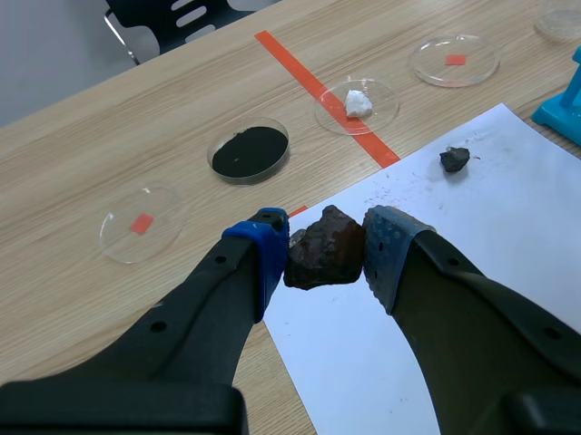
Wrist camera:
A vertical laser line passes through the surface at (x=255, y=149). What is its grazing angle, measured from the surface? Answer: 87 degrees
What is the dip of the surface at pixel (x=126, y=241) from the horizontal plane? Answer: 0 degrees
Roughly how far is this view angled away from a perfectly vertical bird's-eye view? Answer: 36 degrees
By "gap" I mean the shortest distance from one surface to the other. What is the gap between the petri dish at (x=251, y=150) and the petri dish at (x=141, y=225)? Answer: 4.5cm
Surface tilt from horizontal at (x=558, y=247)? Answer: 1 degree
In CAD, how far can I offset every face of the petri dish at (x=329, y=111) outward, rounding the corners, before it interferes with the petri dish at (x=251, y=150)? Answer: 3.8cm
